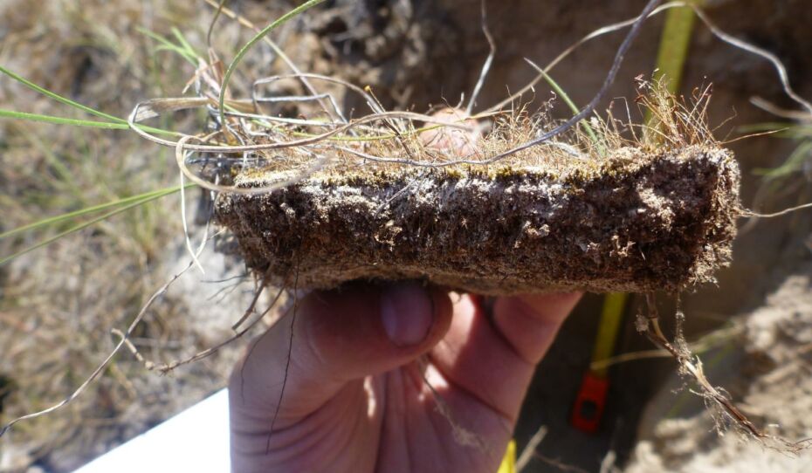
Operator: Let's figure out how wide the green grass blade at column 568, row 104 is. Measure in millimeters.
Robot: 2 mm
